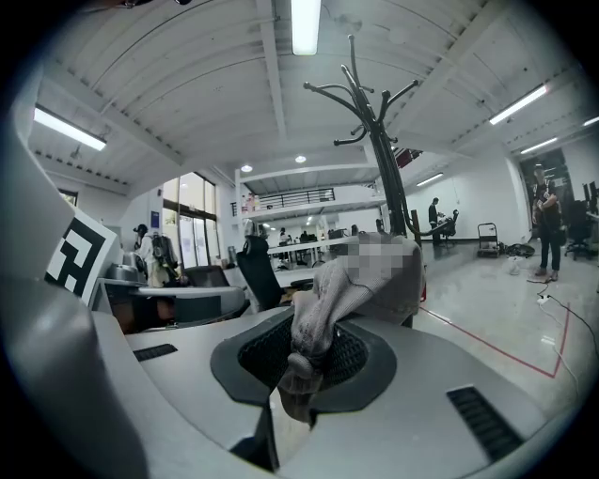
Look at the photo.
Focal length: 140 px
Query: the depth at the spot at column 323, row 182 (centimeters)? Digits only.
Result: 186.3
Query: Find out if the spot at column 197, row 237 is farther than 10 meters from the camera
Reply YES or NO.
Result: NO
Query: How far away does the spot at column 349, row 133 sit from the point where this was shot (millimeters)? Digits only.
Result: 1940
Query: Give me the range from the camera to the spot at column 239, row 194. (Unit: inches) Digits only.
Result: 56.6
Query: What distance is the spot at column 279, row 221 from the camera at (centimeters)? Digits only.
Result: 217.5
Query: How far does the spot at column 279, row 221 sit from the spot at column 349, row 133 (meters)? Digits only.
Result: 1.861
